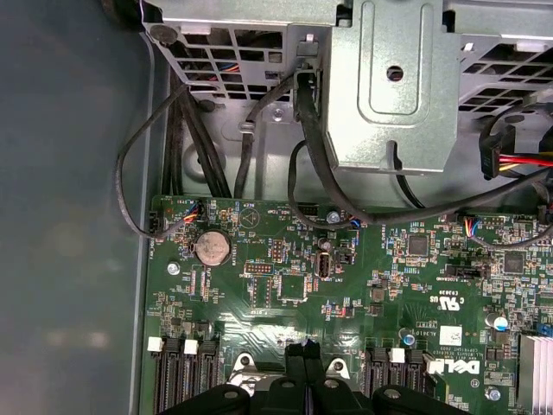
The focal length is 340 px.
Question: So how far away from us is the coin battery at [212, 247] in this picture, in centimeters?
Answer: 20.0 cm

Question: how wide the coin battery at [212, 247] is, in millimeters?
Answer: 22 mm

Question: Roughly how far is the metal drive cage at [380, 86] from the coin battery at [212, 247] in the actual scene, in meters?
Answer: 0.126 m

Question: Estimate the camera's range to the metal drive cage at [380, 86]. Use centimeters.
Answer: 12.5 cm

